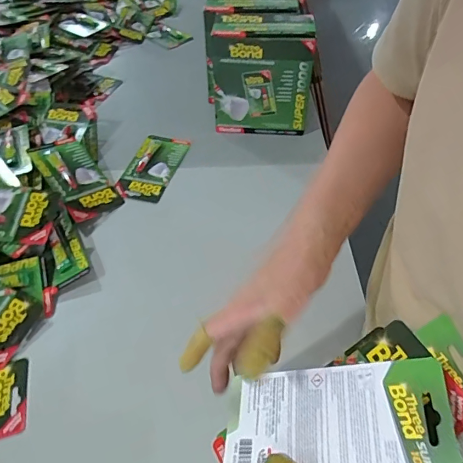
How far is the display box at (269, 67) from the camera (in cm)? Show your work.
Opposite edges: (263, 14), (263, 133)
Real size ≈ 21.8 cm
Apparent size = 133 - 14 = 119 px
Focal length ≈ 430 px
Depth = focal length * real size / apparent size = 430 * 21.8 / 119 = 78.8 cm
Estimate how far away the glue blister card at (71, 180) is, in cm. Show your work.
Opposite edges: (49, 146), (100, 214)
Real size ≈ 13.9 cm
Apparent size = sqrt((100 - 49)^2 + (214 - 146)^2) = 85 px
Depth = focal length * real size / apparent size = 430 * 13.9 / 85 = 70.3 cm
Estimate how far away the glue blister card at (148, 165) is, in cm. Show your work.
Opposite edges: (169, 138), (133, 199)
Real size ≈ 12.5 cm
Apparent size = sqrt((169 - 133)^2 + (199 - 138)^2) = 71 px
Depth = focal length * real size / apparent size = 430 * 12.5 / 71 = 75.7 cm
